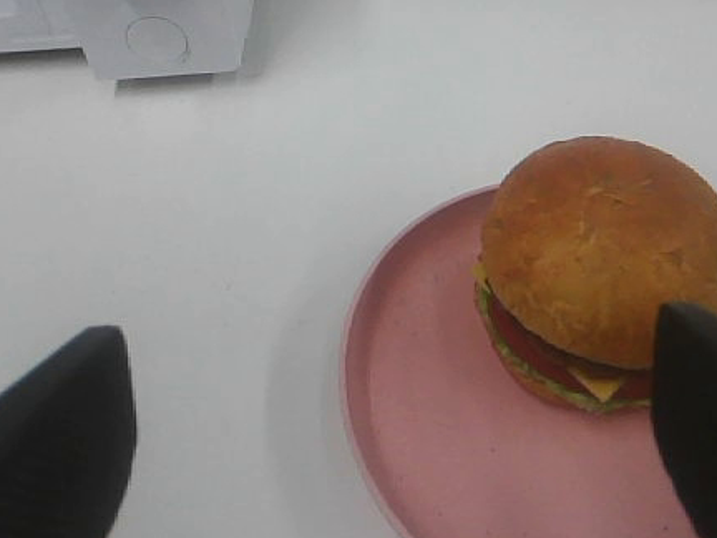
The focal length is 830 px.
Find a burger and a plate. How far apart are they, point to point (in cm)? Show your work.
Burger: pixel (603, 229), depth ~ 31.2 cm
Plate: pixel (507, 487), depth ~ 34.2 cm
Gap across the image ~ 11.3 cm
Depth gap = 34.2 - 31.2 = 3.0 cm
Total distance = sqrt(gap across the image**2 + depth gap**2) = sqrt(11.3**2 + 3.0**2) = 11.7 cm
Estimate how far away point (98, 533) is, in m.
0.106
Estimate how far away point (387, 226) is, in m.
0.446
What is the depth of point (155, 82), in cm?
53.5
